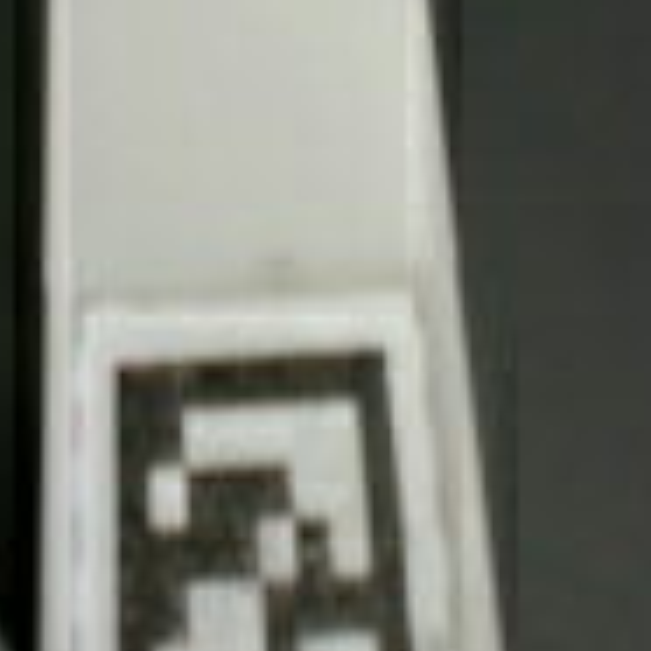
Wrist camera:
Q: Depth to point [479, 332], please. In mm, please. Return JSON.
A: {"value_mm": 123}
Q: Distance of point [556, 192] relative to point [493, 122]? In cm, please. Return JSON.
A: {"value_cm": 0.8}
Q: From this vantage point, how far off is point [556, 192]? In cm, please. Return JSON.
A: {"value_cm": 13.0}
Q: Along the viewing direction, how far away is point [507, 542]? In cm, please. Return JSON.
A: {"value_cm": 11.6}
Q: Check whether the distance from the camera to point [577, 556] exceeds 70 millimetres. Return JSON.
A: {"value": true}
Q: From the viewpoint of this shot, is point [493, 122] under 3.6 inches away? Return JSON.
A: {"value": false}
